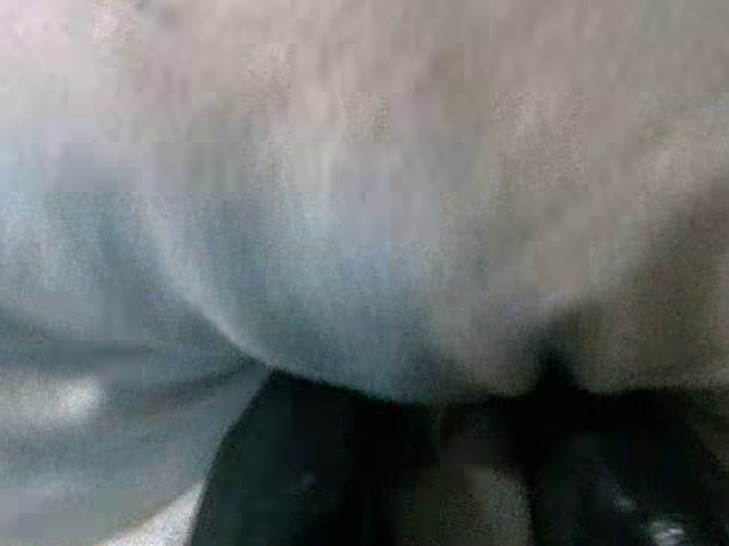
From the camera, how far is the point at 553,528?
6.4 cm

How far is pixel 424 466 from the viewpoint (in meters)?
0.074

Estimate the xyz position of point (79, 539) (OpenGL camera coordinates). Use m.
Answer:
(-0.043, -0.040, -0.098)

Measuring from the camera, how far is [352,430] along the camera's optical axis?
0.062 m

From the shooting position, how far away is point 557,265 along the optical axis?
5.4cm

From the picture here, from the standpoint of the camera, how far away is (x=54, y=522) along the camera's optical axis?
0.321 feet

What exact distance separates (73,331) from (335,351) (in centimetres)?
3.2

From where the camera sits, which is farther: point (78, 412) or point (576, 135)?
point (78, 412)

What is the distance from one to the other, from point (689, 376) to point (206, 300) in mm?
48

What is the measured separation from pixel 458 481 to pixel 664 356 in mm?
28

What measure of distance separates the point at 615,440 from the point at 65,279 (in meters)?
0.056

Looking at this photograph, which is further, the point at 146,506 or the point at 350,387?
the point at 146,506

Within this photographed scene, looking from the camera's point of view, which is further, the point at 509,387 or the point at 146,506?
the point at 146,506

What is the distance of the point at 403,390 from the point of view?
63 mm

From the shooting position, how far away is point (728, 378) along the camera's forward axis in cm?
6.2

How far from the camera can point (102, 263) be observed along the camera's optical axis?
0.062 meters

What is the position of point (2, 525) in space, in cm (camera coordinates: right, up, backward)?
(-5.5, -3.9, -10.0)

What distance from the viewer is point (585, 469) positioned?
59 mm

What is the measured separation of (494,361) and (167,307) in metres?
0.033

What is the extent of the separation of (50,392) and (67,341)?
0.041 ft

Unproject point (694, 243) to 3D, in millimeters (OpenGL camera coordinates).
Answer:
(29, 3, -53)
